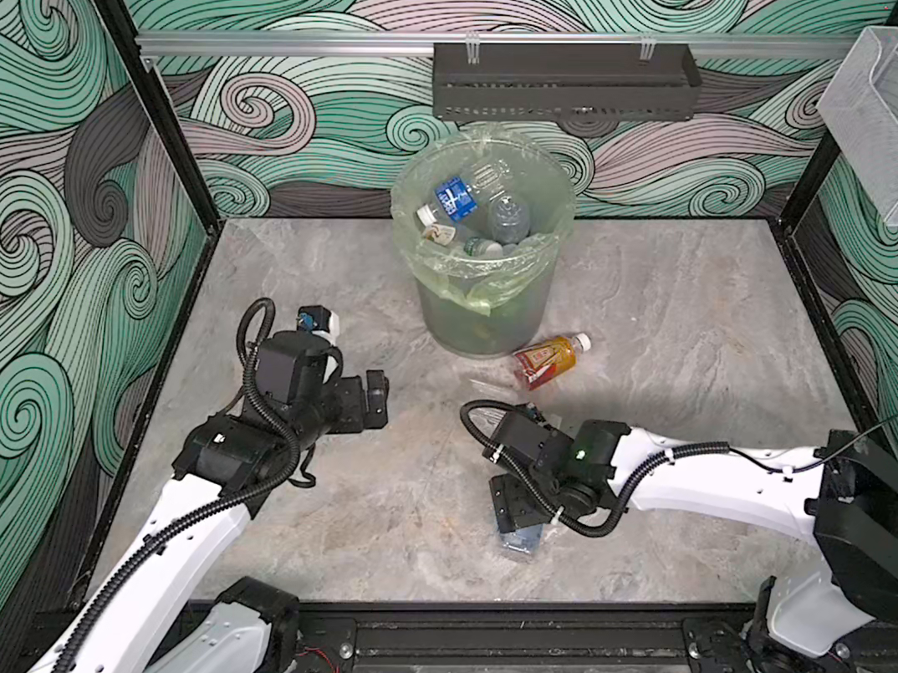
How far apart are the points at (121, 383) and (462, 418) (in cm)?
62.4
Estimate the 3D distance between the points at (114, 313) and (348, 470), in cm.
44.4
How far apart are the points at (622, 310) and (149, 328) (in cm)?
83.1
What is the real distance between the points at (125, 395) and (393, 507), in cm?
48.3
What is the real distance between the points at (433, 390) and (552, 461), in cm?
38.5
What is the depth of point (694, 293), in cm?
112.7
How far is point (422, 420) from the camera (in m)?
0.960
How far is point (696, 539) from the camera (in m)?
0.843
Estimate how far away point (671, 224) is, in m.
1.233
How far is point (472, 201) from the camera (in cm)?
93.8
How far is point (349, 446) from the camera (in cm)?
93.2
